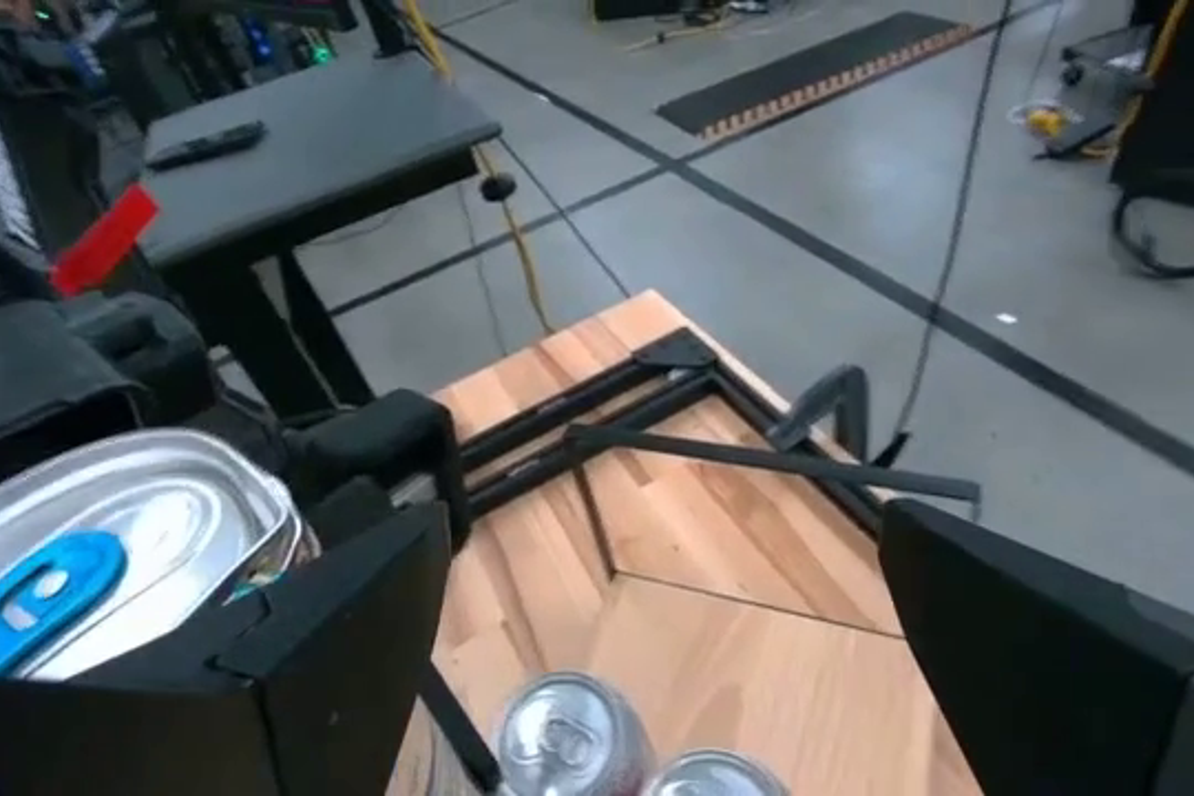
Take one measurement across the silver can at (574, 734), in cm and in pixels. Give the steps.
Actual size ≈ 5.8 cm
Endpoints: (498, 734), (646, 734)
Apparent size = 646 − 498 = 148 px
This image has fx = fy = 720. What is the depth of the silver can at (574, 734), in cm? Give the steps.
Distance from the camera = focal length × actual size ÷ apparent size = 720 × 5.8 ÷ 148 = 28.2 cm
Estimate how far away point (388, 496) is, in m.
0.19
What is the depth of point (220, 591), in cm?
8.7
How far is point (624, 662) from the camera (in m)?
0.42
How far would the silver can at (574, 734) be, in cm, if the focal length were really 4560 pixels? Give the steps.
Distance from the camera = focal length × actual size ÷ apparent size = 4560 × 5.8 ÷ 148 = 178.7 cm
